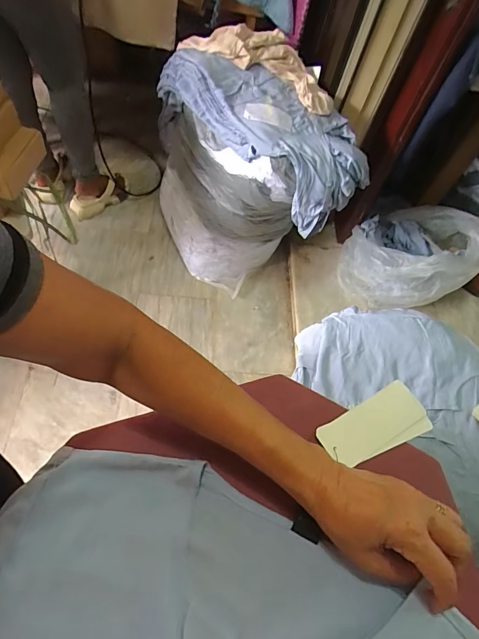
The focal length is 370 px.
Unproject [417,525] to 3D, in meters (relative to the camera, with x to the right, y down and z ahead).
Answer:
(0.133, 0.153, 0.278)

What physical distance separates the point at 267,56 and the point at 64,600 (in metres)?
1.374

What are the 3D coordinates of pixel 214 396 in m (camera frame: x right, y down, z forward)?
(-0.022, 0.067, 0.325)

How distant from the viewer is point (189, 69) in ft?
3.502

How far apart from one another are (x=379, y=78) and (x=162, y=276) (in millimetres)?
1013

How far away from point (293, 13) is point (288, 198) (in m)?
0.904

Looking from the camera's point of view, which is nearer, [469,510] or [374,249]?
[469,510]

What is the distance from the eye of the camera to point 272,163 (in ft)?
3.399

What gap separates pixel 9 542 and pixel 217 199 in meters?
1.102

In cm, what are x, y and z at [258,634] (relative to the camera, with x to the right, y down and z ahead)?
(1.5, 24.2, 28.7)

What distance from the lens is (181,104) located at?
1.195 meters

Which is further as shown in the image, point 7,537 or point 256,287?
point 256,287

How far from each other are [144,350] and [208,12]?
4.951ft

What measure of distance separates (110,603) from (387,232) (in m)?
1.698

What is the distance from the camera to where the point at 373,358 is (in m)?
0.649

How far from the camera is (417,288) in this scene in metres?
1.373

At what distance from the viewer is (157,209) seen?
1651 mm

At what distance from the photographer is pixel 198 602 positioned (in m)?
0.299

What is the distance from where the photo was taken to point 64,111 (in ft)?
4.056

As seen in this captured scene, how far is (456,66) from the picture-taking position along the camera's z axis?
3.530 feet

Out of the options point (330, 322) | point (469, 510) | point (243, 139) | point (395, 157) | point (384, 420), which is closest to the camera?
point (384, 420)

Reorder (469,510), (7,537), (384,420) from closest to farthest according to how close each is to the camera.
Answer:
(7,537), (384,420), (469,510)

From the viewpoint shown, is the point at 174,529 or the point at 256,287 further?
the point at 256,287
